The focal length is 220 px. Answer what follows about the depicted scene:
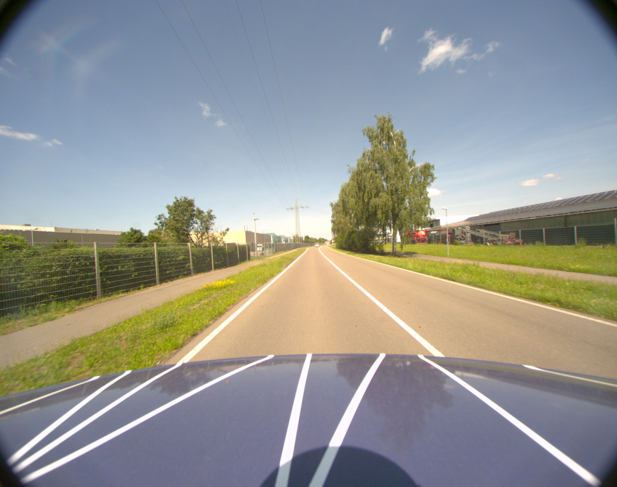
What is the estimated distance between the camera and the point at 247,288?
335 inches

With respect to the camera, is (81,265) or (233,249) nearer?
(81,265)

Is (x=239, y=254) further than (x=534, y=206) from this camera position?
No

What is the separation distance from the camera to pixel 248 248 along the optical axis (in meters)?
22.5

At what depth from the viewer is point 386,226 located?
71.6ft

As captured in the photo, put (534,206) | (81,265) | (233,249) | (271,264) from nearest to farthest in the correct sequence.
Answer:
(81,265), (271,264), (233,249), (534,206)

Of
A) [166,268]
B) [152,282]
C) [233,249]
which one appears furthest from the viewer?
[233,249]

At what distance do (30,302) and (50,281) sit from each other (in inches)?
26.6

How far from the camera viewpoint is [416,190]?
21708mm

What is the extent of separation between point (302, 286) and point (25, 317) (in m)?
7.28

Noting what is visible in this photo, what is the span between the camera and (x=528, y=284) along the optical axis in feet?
22.1

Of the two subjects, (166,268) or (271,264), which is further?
(271,264)

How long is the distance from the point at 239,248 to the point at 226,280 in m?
9.34

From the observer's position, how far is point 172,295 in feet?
26.8

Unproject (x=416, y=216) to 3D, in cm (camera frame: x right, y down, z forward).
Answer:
(1001, -277, 2032)

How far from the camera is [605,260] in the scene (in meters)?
13.6

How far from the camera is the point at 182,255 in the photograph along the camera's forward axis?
12375 millimetres

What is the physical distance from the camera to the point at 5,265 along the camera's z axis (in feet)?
17.5

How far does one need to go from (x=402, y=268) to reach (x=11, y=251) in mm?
15849

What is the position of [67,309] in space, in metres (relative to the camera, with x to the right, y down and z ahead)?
(-7.01, 1.83, 6.26)

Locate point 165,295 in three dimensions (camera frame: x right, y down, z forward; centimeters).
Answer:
(-548, 187, 821)

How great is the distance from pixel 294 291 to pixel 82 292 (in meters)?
7.11

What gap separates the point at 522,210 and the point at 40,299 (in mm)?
58138
